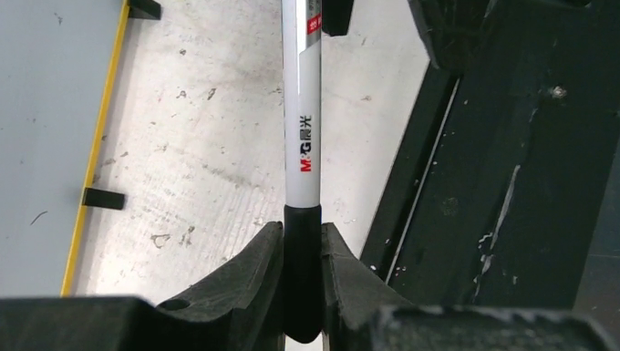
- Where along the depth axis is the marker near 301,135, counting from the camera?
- 10.5cm
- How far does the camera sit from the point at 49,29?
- 26.1cm
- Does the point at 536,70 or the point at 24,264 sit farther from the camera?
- the point at 536,70
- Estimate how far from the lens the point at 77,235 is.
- 28.3cm
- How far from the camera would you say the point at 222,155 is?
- 31.3cm
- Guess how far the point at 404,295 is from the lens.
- 29.1cm
